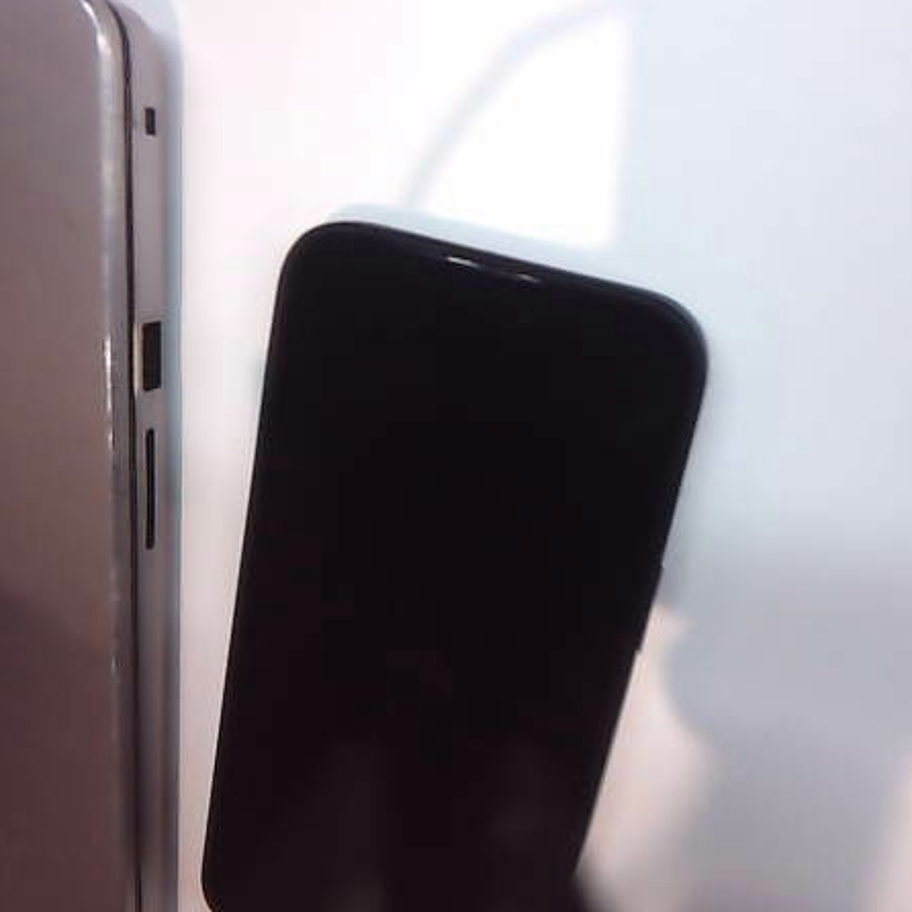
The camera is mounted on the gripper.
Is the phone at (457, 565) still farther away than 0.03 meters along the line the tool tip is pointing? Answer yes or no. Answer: Yes
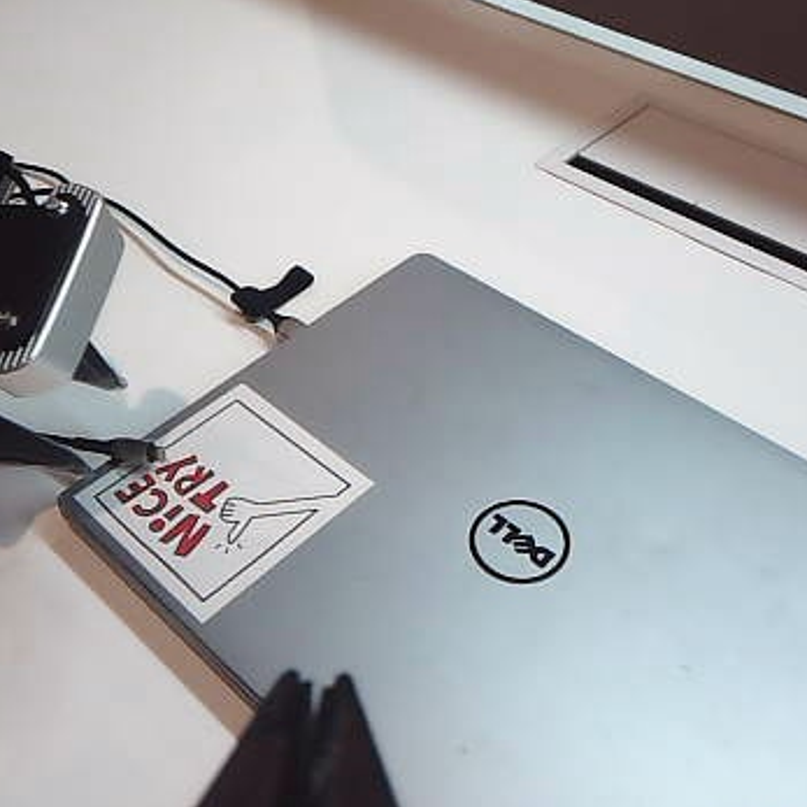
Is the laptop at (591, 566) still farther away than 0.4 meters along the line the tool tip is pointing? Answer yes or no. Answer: No
